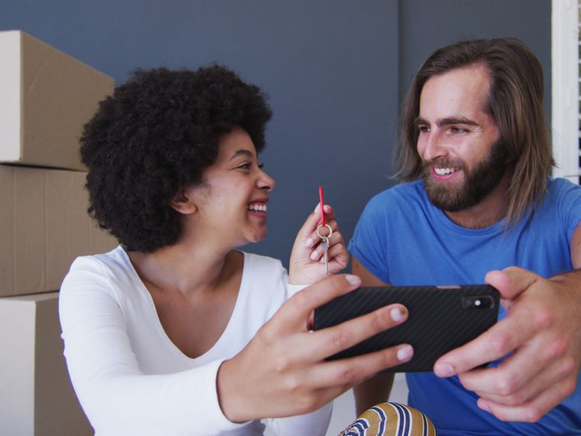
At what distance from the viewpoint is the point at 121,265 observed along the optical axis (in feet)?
3.10

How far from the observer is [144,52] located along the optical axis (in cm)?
207

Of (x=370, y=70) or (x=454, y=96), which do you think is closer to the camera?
(x=454, y=96)

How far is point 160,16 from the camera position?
2.08m

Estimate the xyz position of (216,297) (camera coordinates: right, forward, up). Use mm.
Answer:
(-148, 1045, -160)

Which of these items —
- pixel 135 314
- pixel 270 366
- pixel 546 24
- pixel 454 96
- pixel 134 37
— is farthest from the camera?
pixel 546 24

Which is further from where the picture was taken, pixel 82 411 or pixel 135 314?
pixel 82 411

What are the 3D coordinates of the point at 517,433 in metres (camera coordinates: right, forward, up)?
(0.45, 1.00, -0.42)

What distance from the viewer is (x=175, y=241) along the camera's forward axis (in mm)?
1038

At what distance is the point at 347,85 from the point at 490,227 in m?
1.31

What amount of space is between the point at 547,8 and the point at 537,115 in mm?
1781

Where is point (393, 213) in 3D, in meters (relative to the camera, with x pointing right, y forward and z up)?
(0.25, 1.24, 0.01)

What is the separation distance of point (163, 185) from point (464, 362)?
660mm

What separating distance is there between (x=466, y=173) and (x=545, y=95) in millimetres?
1851

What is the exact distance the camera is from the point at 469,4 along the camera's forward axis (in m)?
2.51

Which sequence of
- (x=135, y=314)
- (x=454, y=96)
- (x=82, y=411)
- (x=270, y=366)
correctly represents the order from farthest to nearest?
(x=82, y=411) > (x=454, y=96) > (x=135, y=314) > (x=270, y=366)

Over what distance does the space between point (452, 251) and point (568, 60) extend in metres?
2.03

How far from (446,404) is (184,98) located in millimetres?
823

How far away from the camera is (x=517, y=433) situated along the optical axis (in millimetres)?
996

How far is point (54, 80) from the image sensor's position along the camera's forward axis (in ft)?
4.88

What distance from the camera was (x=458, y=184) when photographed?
1149 millimetres

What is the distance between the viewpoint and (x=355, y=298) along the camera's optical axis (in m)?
0.51

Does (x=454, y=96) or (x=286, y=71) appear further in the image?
(x=286, y=71)
